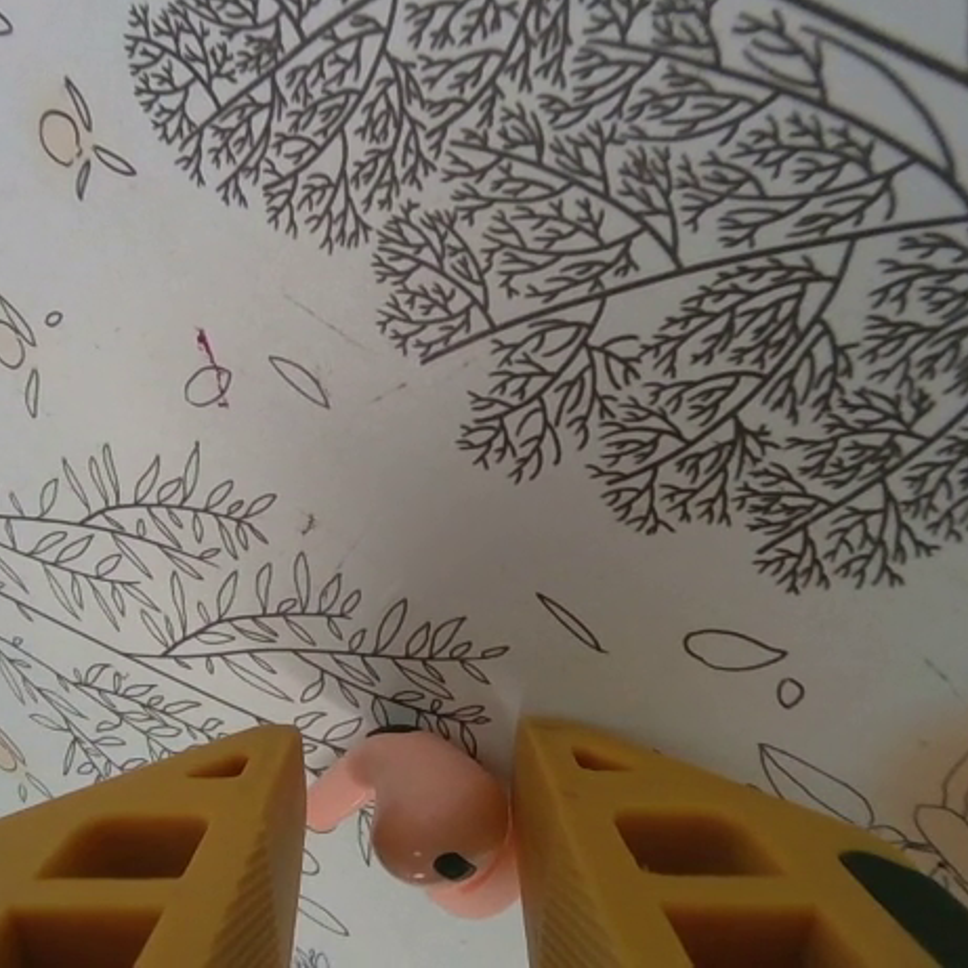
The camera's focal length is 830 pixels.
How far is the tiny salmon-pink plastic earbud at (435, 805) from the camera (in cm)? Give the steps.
True size ≈ 1.5 cm
Endpoints: (395, 874), (467, 753)
Size in the image = √((467 − 395)² + (874 − 753)²) = 141 px
Depth = focal length × true size / size in the image = 830 × 1.5 / 141 = 8.8 cm
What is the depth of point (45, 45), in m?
0.081
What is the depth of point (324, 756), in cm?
10.8
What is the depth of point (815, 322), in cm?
6.2
